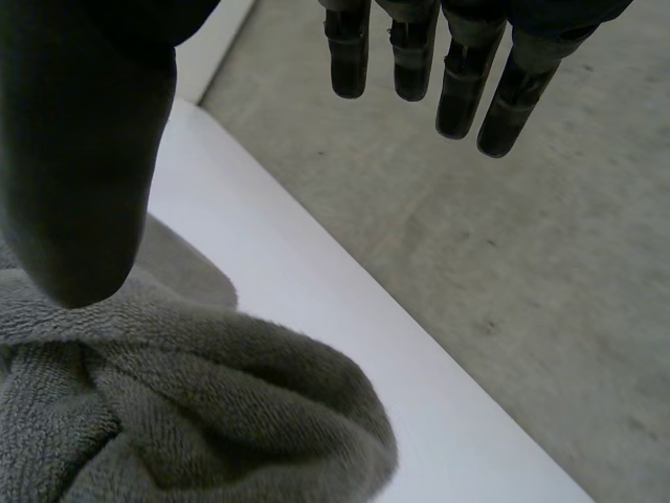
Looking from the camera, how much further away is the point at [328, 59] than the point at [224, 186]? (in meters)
The point at [328, 59] is more remote from the camera than the point at [224, 186] by 0.140 meters.

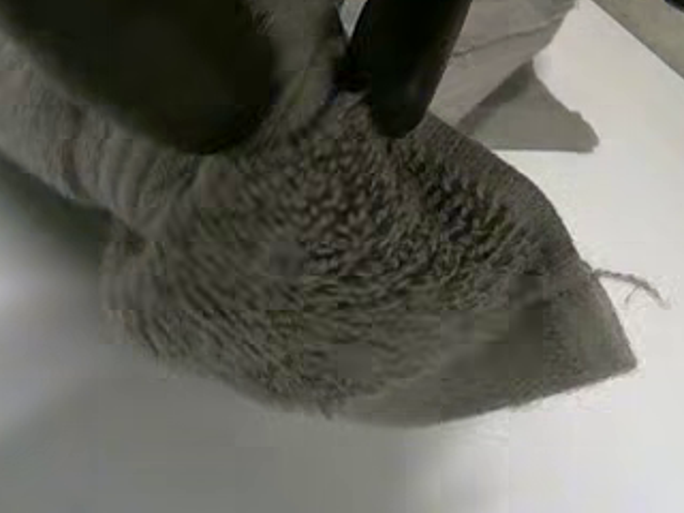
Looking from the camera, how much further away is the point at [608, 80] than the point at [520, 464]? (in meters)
The point at [608, 80] is more remote from the camera than the point at [520, 464] by 0.261 meters.

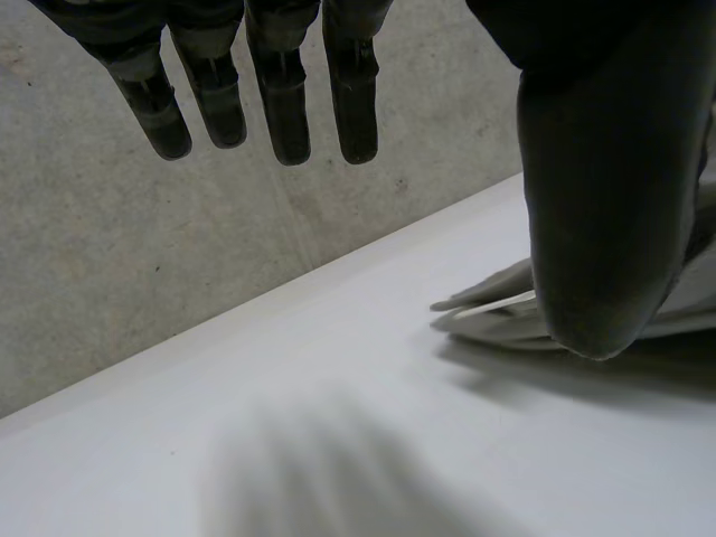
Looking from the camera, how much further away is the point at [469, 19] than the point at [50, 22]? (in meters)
The point at [469, 19] is more remote from the camera than the point at [50, 22] by 0.255 meters.

